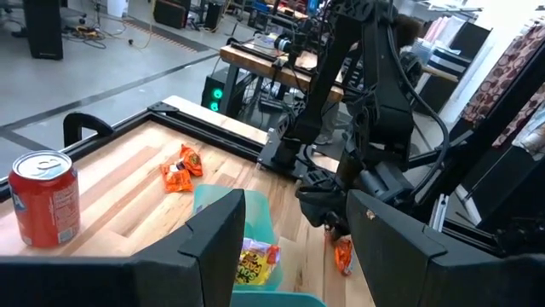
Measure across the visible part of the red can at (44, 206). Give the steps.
True span ≈ 12.9 cm
Opposite edges: (40, 151), (48, 247)
Span in the image = √((48 − 40)² + (247 − 151)²) = 96 px
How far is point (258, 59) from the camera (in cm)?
167.9
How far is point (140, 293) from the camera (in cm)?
3.6
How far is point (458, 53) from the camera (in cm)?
353.0
